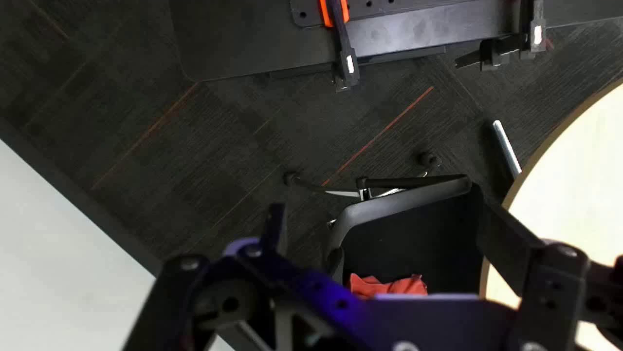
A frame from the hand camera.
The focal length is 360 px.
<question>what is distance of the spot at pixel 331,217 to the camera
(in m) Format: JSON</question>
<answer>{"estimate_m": 1.39}</answer>
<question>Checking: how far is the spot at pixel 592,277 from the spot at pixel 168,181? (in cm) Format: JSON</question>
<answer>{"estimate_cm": 142}</answer>
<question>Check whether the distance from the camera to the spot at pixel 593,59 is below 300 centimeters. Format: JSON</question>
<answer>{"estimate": true}</answer>
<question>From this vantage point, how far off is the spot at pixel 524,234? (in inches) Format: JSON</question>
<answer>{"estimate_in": 5}</answer>
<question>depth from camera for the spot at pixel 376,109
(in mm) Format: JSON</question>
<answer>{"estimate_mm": 1294}</answer>
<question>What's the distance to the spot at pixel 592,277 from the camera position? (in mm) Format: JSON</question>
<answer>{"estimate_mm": 111}</answer>
